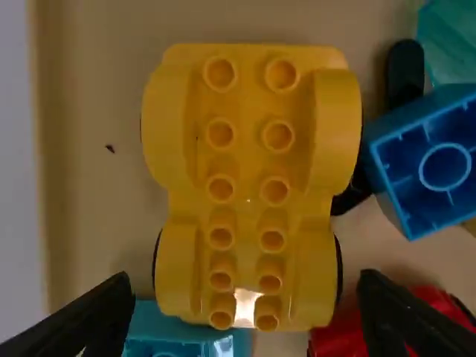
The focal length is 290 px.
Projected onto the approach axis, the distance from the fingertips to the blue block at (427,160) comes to 0.8 cm.
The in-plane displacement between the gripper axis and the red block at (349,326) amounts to 4.1 cm right and 2.8 cm down.
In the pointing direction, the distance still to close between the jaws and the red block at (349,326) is 0.6 cm.
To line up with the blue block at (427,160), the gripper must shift right.
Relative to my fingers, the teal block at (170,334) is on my left.
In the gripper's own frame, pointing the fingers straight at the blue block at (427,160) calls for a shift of 5.3 cm right and 4.1 cm up.
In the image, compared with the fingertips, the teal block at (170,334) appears lower.
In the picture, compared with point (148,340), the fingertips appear higher.
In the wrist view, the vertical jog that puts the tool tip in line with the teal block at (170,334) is 2.8 cm down.
